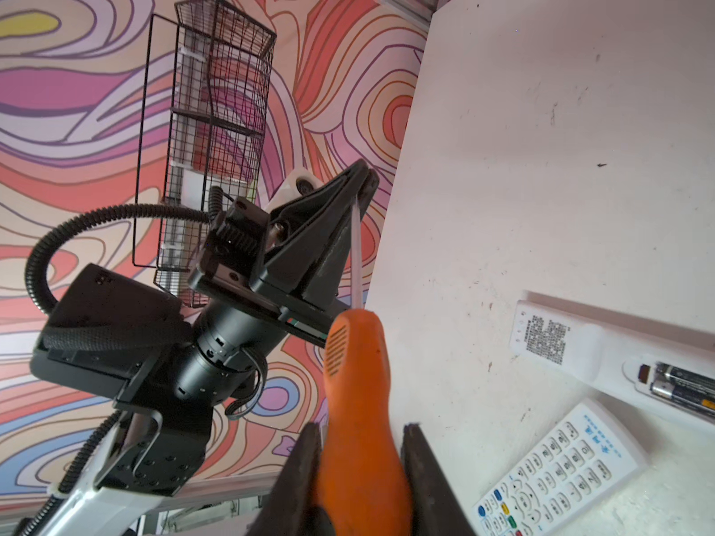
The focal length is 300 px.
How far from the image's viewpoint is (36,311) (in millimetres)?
490

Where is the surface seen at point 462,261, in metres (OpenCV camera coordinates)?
(0.140, -0.008, 0.399)

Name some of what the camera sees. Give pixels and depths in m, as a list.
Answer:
- orange-handled screwdriver [356, 394]: 0.082 m
- white remote control [552, 343]: 0.264 m

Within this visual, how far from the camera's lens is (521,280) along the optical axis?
12.52 inches

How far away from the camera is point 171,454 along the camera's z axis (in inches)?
8.48

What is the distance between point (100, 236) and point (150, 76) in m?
0.253

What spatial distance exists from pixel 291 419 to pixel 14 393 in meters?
0.492

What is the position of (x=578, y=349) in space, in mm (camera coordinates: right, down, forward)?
(181, 63, 244)

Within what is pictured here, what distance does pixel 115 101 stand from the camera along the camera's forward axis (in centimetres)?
46.2

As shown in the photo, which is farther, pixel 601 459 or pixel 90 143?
pixel 90 143

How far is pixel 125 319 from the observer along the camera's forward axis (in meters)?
0.186

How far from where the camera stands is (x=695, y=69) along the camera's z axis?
8.41 inches

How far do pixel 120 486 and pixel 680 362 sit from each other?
0.391 meters

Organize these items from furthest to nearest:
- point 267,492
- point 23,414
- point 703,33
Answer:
point 267,492 > point 23,414 > point 703,33

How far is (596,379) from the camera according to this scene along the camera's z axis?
23.1 centimetres

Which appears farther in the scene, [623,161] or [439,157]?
[439,157]

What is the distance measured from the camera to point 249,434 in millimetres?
698

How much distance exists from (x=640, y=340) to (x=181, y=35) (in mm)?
640
